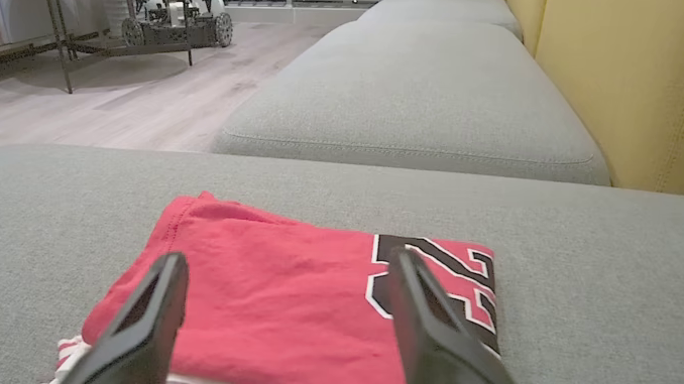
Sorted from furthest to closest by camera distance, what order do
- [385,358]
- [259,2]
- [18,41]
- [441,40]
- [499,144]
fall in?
[259,2] > [18,41] > [441,40] > [499,144] > [385,358]

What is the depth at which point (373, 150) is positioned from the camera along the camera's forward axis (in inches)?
27.10

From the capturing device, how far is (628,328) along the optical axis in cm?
29.3

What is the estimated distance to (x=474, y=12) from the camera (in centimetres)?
186.7

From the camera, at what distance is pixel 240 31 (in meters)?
3.678

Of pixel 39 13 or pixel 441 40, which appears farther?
pixel 39 13

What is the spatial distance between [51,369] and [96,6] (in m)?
3.631

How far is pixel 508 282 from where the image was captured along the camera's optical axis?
0.325 m

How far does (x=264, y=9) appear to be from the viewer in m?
4.094

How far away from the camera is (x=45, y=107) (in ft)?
6.396

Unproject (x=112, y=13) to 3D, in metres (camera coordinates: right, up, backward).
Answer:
(-1.587, 1.242, -3.342)

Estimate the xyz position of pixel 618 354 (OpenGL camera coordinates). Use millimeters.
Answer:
(145, -86, -274)

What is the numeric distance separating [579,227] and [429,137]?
12.62 inches

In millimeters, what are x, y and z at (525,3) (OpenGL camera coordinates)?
(650, 676, -1916)

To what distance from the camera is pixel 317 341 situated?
231mm

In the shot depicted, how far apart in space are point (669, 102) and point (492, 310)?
0.486m

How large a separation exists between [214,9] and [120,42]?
0.628 meters

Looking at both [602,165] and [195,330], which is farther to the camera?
[602,165]

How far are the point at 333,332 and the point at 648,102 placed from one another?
1.932 ft

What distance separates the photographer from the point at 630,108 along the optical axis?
70.3 cm

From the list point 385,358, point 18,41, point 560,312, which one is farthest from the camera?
point 18,41

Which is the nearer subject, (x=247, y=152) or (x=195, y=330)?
(x=195, y=330)

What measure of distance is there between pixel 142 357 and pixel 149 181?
41.2 centimetres
